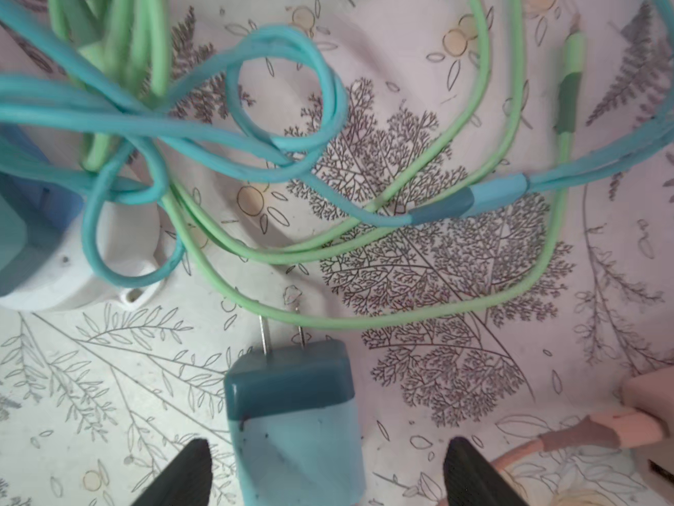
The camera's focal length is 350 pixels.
<question>Say how far the tool tip is from the loose teal-blue plug. (in mm) Digits only.</question>
<answer>17</answer>
